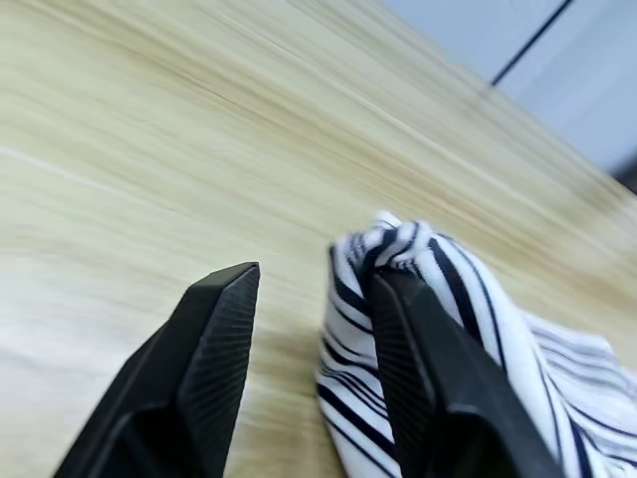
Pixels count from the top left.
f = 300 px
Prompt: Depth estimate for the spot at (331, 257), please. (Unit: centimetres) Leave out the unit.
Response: 9.9

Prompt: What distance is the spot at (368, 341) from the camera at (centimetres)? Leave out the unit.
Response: 9.9

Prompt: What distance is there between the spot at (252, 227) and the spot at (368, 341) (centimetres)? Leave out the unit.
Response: 7.1

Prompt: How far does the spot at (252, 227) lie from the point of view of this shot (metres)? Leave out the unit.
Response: 0.134

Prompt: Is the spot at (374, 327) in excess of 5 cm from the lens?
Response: Yes.

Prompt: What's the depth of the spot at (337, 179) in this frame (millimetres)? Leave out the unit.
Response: 186

